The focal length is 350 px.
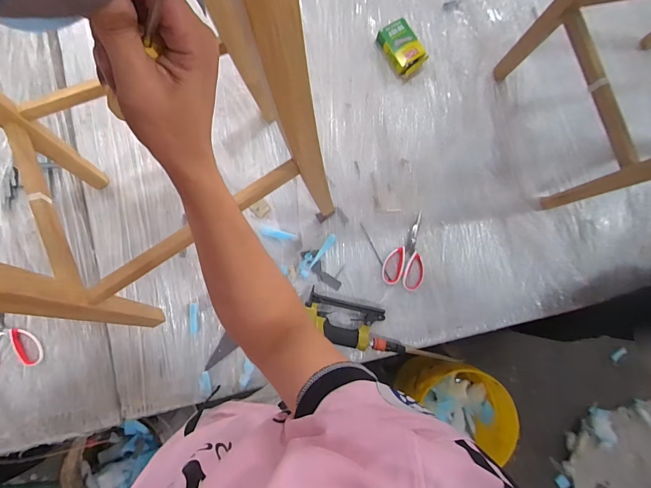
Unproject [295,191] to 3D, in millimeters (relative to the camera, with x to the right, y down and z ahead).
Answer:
(-71, -124, 819)

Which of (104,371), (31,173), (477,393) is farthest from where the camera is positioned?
(477,393)

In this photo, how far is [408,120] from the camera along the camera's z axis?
2.838 feet

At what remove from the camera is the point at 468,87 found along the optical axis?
874 mm

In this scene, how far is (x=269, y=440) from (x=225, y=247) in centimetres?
20.0

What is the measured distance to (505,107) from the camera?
0.885m

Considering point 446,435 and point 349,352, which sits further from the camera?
point 349,352

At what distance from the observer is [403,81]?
87.2 cm

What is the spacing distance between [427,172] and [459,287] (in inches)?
11.54

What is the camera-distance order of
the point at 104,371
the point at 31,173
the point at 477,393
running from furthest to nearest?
the point at 477,393 > the point at 104,371 > the point at 31,173

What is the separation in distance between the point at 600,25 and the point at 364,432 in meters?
1.353

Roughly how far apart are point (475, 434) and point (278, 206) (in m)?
1.063

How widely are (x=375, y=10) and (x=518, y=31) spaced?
0.379m

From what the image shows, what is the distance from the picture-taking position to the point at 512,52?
799 mm

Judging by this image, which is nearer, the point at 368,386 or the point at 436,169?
the point at 368,386

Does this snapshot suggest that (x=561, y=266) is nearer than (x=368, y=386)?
No

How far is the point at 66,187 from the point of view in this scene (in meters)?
0.788

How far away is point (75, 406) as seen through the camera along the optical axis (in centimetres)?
74.5

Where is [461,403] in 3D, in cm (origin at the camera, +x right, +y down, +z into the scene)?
(43.8, 51.6, 111.5)

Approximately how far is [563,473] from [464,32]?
5.744ft

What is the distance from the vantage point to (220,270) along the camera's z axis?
32.2 cm

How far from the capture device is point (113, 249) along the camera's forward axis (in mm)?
782

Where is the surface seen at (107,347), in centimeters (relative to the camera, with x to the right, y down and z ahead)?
(-48.3, 23.1, 76.5)
